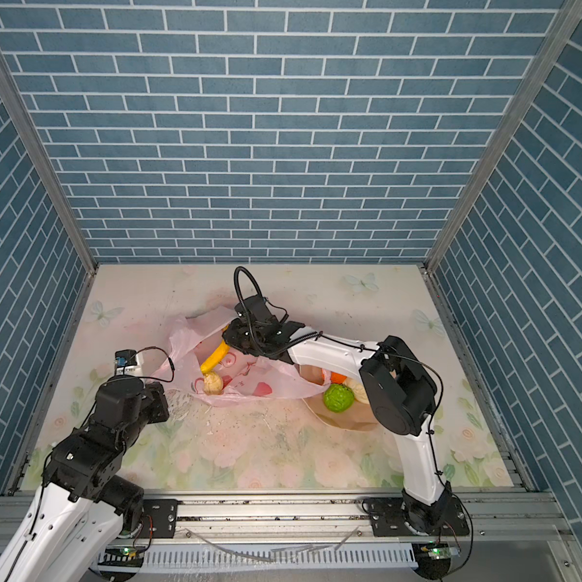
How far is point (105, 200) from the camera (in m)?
1.073
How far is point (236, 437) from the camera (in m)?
0.869
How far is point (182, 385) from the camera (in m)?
0.813
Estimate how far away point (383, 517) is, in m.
0.750
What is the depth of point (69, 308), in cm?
114.4
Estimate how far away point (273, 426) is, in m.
0.886
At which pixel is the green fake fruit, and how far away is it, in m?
(338, 398), 0.861 m
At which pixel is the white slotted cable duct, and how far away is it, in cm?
(301, 557), 71.4 cm
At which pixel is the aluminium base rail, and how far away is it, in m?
(346, 520), 0.765 m
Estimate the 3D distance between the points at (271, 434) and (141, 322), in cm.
50.5
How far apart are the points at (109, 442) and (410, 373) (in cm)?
47.2
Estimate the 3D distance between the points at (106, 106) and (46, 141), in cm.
20.1
